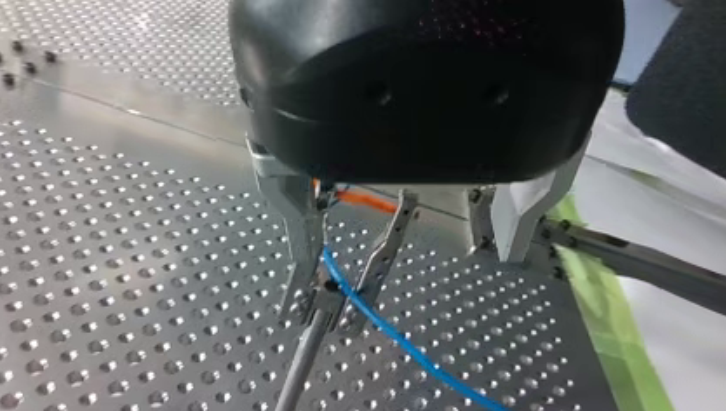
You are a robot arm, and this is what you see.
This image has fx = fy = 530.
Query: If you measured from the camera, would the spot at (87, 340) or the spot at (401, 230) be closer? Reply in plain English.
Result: Of the spot at (87, 340) and the spot at (401, 230), the camera is closer to the spot at (401, 230).
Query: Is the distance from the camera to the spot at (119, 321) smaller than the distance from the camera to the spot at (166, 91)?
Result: yes
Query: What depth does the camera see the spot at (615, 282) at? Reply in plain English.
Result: The spot at (615, 282) has a depth from the camera of 47.5 cm.
